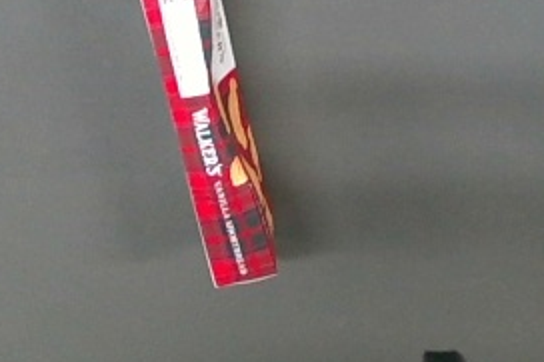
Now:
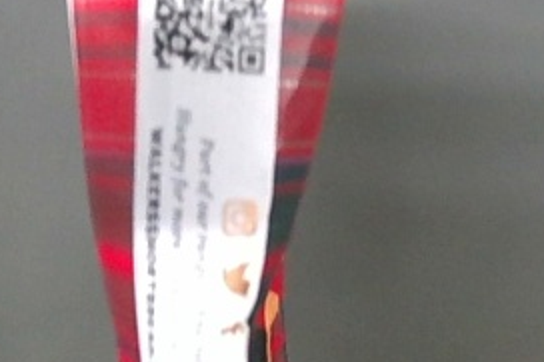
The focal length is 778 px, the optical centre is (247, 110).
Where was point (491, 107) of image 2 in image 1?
[440, 73]
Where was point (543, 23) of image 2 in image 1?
[476, 12]
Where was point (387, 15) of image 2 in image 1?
[363, 9]
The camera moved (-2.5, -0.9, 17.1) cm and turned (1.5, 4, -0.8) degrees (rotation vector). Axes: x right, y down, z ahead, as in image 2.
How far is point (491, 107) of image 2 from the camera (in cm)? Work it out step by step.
Same point in image 1: (440, 73)
Lens distortion: small
Corrected for the turn = (440, 73) rotated by (-1.5, -4, 0.8) degrees = (383, 96)
Parallax in x = 383 - 491 = -108 px
Pixels from centre = 383 - 247 = 136 px
Depth = (focal length × move right - pixels from centre × move ahead) / parallax = (778 × (-2.5) - 136 × 17.1) / (-108) = (-1945 - 2325.6) / (-108) = -4270.6 / (-108) = 39.5 cm
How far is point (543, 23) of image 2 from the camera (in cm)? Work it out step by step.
Same point in image 1: (476, 12)
Lens distortion: small
Corrected for the turn = (476, 12) rotated by (-1.5, -4, 0.8) degrees = (419, 37)
Parallax in x = 419 - 543 = -124 px
Pixels from centre = 419 - 247 = 172 px
Depth = (focal length × move right - pixels from centre × move ahead) / parallax = (778 × (-2.5) - 172 × 17.1) / (-124) = (-1945 - 2941.2) / (-124) = -4886.2 / (-124) = 39.4 cm
